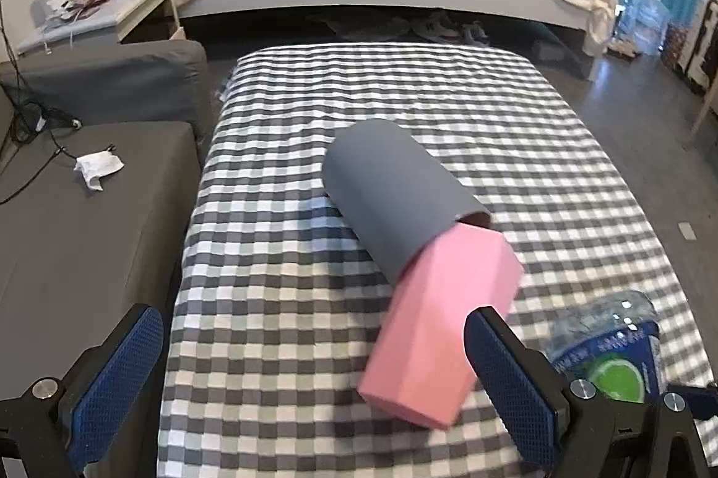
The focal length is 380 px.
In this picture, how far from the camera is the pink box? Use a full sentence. The image puts the pink box at a depth of 147 mm.
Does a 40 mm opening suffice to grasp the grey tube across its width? No.
